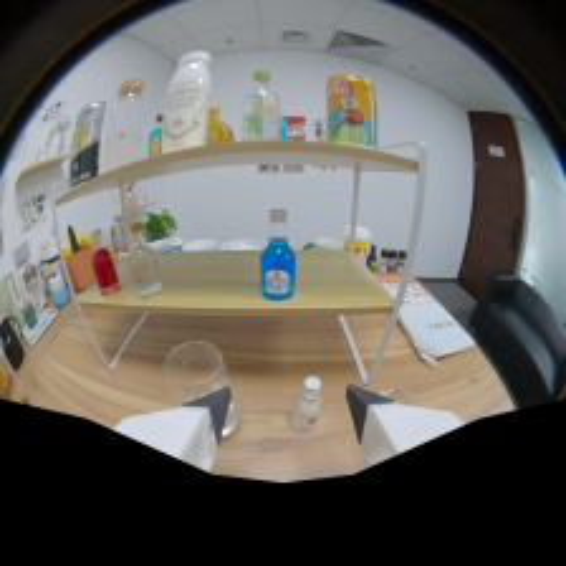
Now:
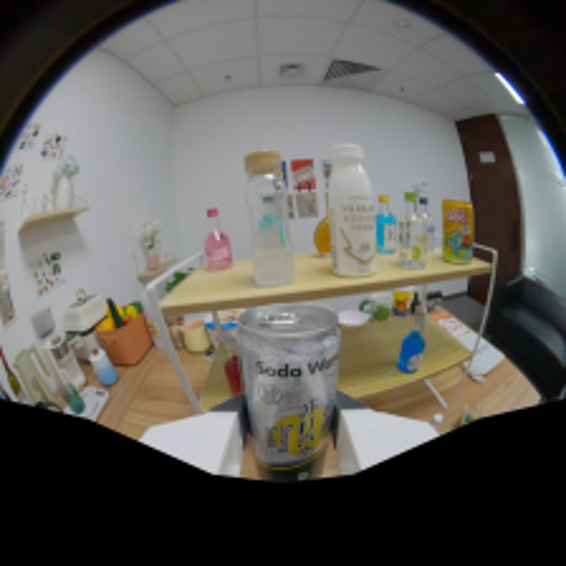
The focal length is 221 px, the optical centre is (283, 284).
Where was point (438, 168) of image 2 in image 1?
[442, 147]
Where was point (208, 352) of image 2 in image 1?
hidden
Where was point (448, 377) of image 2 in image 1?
[384, 345]
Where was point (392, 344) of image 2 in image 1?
hidden
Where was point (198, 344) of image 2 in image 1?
hidden
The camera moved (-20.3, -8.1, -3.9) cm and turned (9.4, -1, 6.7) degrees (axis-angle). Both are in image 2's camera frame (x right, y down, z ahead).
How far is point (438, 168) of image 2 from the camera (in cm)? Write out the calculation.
Match in image 1: (442, 147)
Lens distortion: too large to triangulate
Estimated depth: about 182.3 cm
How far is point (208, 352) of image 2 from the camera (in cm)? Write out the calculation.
Match in image 1: hidden, so can't triangulate
Estimated depth: about 67.6 cm
